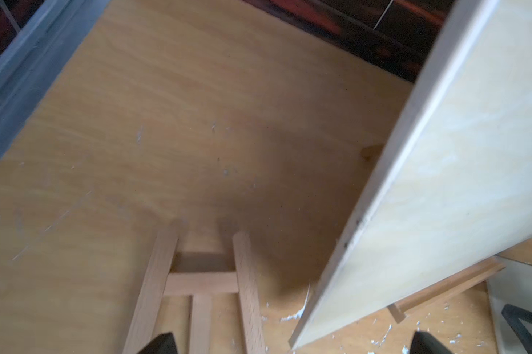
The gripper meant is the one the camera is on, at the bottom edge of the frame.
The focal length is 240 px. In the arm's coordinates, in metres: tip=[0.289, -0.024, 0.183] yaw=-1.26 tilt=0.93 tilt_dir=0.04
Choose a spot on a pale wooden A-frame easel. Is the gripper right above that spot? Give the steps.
Pale wooden A-frame easel: pixel (162, 283)
Going straight down, the gripper lands at: (228, 331)
Offset right in the image ≈ -0.066 m
Offset up in the image ≈ 0.038 m
Image right, in the arm's axes = (cos(yaw), sin(yaw)) = (cos(-1.26), sin(-1.26)) = (0.306, -0.952)
Image up, in the arm's axes = (-sin(yaw), cos(yaw)) = (0.952, 0.306)
Move = offset right · image right + offset up · image up = -0.066 · (0.306, -0.952) + 0.038 · (0.952, 0.306) = (0.016, 0.074) m
Goal = tip + move = (0.289, -0.024) + (0.016, 0.074) = (0.305, 0.050) m
Length of the move = √(0.016² + 0.074²) = 0.076 m
Lined up (within 0.02 m)? 0.076 ≥ 0.02, so no
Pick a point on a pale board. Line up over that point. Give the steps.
Pale board: pixel (509, 139)
Going straight down, the gripper lands at: (228, 331)
Offset right in the image ≈ 0.078 m
Offset up in the image ≈ 0.074 m
Image right, in the arm's axes = (cos(yaw), sin(yaw)) = (cos(-1.26), sin(-1.26)) = (0.306, -0.952)
Image up, in the arm's axes = (-sin(yaw), cos(yaw)) = (0.952, 0.306)
Move = offset right · image right + offset up · image up = 0.078 · (0.306, -0.952) + 0.074 · (0.952, 0.306) = (0.094, -0.052) m
Goal = tip + move = (0.289, -0.024) + (0.094, -0.052) = (0.383, -0.076) m
Length of the move = √(0.094² + (-0.052)²) = 0.107 m
Lined up already (within 0.02 m)? 0.107 ≥ 0.02, so no
